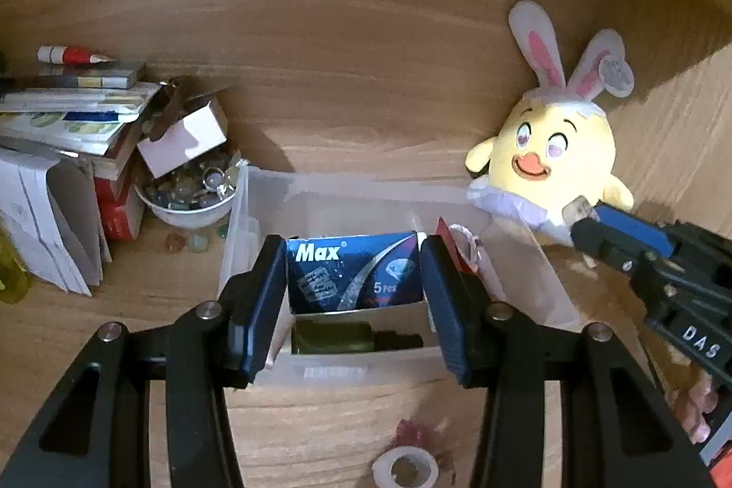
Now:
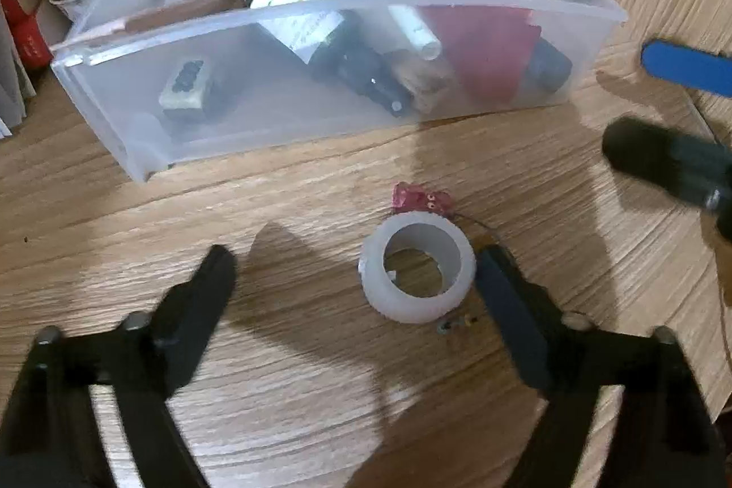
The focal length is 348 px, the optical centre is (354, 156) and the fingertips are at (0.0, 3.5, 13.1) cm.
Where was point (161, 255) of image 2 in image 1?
[246, 443]
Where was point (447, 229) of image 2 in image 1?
[427, 458]
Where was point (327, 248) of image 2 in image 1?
[354, 454]
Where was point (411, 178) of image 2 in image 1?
[409, 417]
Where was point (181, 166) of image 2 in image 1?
[260, 388]
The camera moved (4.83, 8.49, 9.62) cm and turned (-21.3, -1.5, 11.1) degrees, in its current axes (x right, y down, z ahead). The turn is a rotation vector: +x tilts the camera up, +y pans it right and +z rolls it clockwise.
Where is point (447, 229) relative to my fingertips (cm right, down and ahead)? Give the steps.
Same point in image 1: (427, 458)
Lens distortion: too large to triangulate
Estimated depth: about 11.5 cm
Right of the camera: about 3.2 cm
Down from the camera: about 2.5 cm
From the fingertips = (right, down, depth) - fingertips = (3.2, 2.5, 11.5) - (0.0, 3.5, 13.1) = (3.2, -1.0, -1.6) cm
Would the fingertips close on that exact spot? maybe
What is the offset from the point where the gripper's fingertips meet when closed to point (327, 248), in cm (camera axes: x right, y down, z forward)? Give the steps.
Same point in image 1: (354, 454)
Lens distortion: too large to triangulate
Estimated depth: about 13.6 cm
Right of the camera = (x - centre x) * depth / focal length = (327 - 354) * 13.6 / 348 = -1.1 cm
Down from the camera = (y - centre y) * depth / focal length = (248 - 156) * 13.6 / 348 = 3.6 cm
From the fingertips = (right, down, depth) - fingertips = (-1.1, 3.6, 13.6) - (0.0, 3.5, 13.1) = (-1.1, 0.1, 0.5) cm
Would the fingertips close on that exact spot? yes
